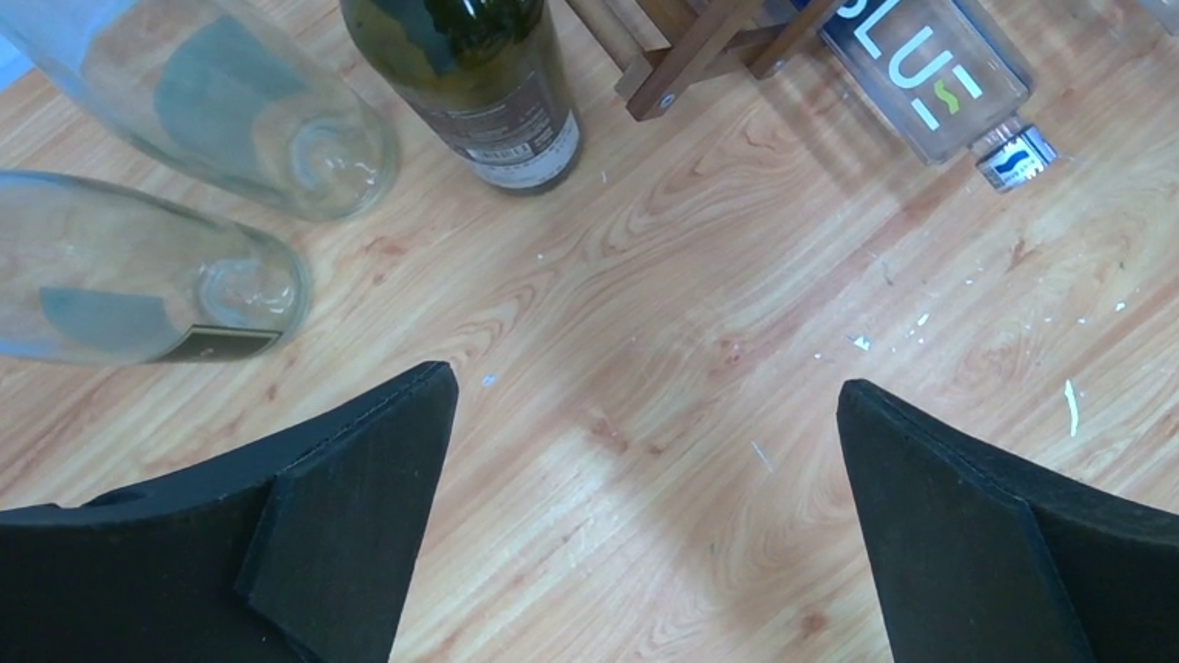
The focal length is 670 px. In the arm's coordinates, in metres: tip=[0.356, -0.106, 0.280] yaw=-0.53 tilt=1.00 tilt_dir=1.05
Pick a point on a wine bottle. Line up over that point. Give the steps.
Wine bottle: at (128, 281)
Going straight down, the gripper lands at: (658, 382)
Offset right in the picture ≈ -0.221 m
Offset up in the picture ≈ 0.039 m
Picture right, in the arm's axes = (cos(yaw), sin(yaw)) = (cos(-0.53), sin(-0.53)) = (0.863, -0.506)
Picture up, in the arm's axes = (-sin(yaw), cos(yaw)) = (0.506, 0.863)
Move = offset right * picture right + offset up * picture up = -0.221 * (0.863, -0.506) + 0.039 * (0.506, 0.863) = (-0.171, 0.145) m
Target = tip + move = (0.356, -0.106) + (-0.171, 0.145) = (0.185, 0.039) m
Distance to move = sqrt((-0.171)^2 + 0.145^2) = 0.224 m
Lined up already (within 0.02 m)? 0.224 >= 0.02, so no
